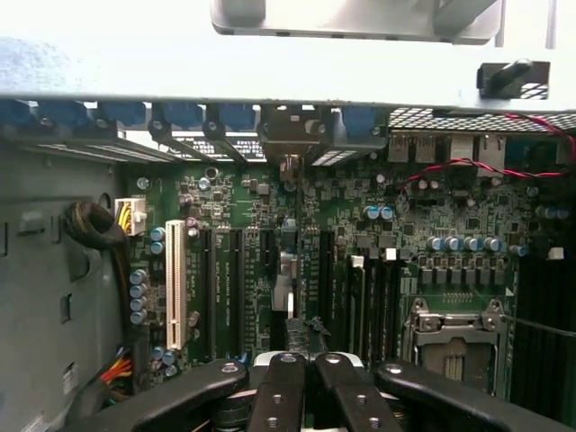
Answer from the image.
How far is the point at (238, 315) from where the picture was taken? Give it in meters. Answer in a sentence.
I'd estimate 0.247 metres.
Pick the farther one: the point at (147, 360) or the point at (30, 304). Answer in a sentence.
The point at (147, 360) is farther.
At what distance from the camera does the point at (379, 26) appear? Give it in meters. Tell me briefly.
Roughly 0.252 metres from the viewpoint.
